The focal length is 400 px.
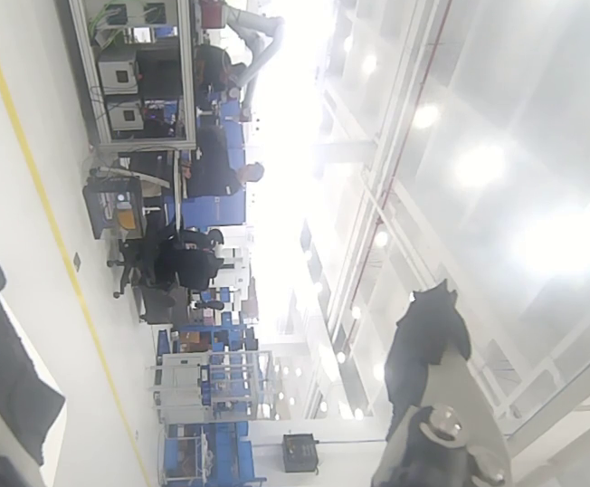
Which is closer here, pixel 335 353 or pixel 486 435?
pixel 486 435

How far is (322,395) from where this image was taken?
624.7cm

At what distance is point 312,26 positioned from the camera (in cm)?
537.4

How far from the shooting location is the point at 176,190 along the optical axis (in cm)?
349.5

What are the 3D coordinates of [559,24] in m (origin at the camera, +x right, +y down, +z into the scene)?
(1.844, -1.555, 3.582)

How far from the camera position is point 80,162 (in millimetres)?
2890

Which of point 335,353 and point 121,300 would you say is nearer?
point 121,300

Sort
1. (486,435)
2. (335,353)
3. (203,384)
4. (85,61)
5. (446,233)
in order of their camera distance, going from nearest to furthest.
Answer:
1. (486,435)
2. (85,61)
3. (446,233)
4. (203,384)
5. (335,353)

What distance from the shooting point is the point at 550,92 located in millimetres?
3679

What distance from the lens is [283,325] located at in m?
6.106

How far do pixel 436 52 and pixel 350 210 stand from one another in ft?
6.935

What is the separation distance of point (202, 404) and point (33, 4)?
485.8 centimetres

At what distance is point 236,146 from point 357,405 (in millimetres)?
4439

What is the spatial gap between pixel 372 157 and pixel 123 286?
3635mm

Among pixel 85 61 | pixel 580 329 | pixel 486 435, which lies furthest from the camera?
pixel 580 329

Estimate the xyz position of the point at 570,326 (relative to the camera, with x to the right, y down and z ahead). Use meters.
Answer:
(2.134, 0.702, 3.713)

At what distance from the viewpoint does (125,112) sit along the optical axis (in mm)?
3155

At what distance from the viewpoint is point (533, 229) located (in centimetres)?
390.2

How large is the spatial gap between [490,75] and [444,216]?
4.506 feet

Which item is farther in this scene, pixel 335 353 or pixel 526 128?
pixel 335 353

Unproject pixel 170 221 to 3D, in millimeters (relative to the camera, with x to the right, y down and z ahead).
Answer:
(-1306, -220, 4011)

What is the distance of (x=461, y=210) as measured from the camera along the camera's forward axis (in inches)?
182.10

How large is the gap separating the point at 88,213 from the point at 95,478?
6.782ft
